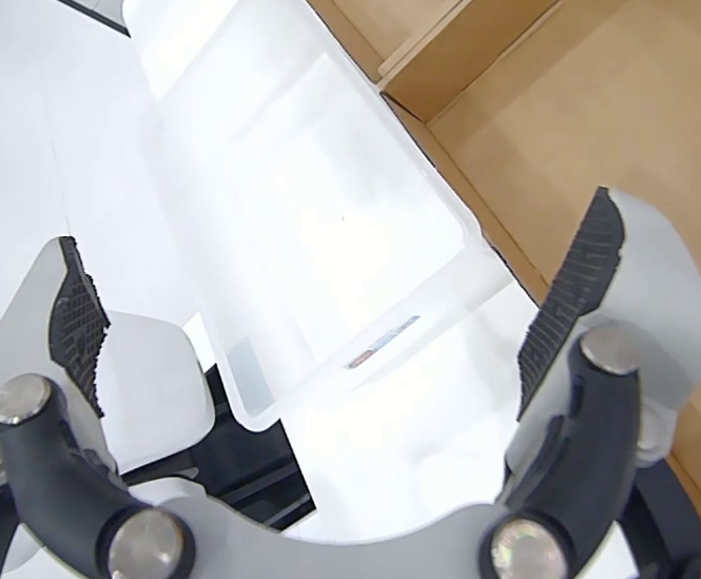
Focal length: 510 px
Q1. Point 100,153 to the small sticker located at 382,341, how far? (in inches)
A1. About 85.4 in, straight-line.

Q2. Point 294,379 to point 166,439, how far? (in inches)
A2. About 6.1 in, straight-line.

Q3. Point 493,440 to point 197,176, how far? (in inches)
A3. About 13.5 in, straight-line.

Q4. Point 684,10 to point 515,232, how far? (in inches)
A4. About 6.9 in, straight-line.

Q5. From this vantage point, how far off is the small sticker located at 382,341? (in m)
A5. About 0.335 m from the camera.

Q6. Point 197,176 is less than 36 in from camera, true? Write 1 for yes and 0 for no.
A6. 1

